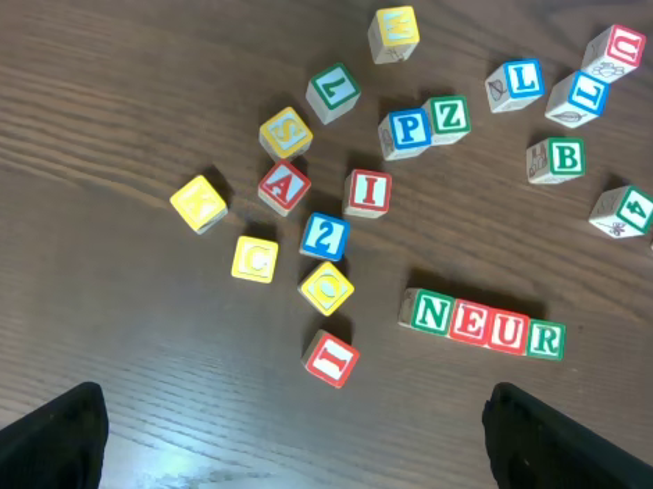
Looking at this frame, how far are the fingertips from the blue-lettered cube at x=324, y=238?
24.2 centimetres

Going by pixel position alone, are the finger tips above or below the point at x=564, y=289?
below

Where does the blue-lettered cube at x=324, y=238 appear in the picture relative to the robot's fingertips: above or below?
above

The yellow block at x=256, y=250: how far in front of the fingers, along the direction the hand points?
22.2 centimetres

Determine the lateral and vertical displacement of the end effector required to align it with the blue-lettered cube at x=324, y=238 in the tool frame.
2.4 centimetres to the right and 6.6 centimetres down

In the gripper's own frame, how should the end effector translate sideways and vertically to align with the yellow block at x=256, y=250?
2.5 centimetres to the left and 7.2 centimetres down

